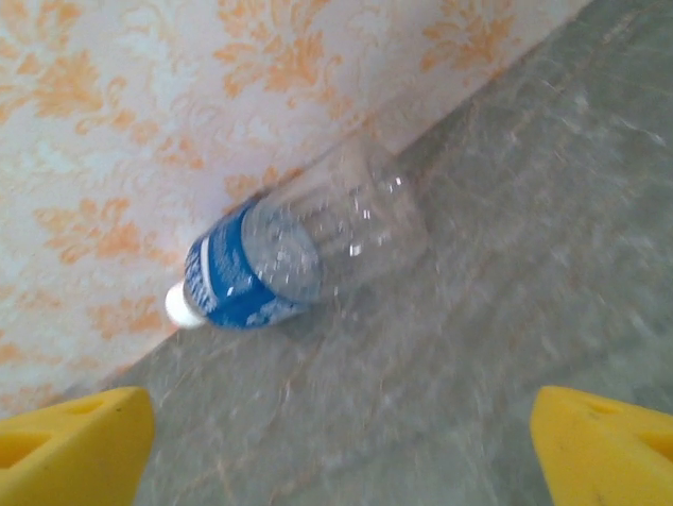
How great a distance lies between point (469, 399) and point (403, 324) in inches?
1.83

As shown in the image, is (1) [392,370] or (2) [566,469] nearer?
(2) [566,469]

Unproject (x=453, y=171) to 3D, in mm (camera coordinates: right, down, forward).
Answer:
(61, -43, 216)

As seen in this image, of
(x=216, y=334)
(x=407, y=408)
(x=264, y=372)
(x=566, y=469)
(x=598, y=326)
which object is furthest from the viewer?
(x=216, y=334)

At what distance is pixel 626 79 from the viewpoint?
0.585ft

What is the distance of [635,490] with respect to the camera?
63 millimetres

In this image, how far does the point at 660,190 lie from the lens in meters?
0.159

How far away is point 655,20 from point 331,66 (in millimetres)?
144

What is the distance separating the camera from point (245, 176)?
0.745ft

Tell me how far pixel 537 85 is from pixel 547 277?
9.8cm

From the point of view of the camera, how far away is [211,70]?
0.578ft

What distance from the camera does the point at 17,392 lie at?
0.334m

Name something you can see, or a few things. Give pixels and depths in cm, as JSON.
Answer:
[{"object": "blue-labelled bottle", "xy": [294, 253], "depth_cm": 21.0}, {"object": "patterned wall", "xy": [155, 104], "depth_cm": 18.0}]

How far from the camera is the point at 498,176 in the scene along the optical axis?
20.1 cm

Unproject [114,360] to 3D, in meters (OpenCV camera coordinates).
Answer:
(-0.181, 0.088, 0.337)

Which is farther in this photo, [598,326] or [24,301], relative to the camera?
[24,301]

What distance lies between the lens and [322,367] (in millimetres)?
229

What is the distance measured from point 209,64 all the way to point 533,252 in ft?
0.527
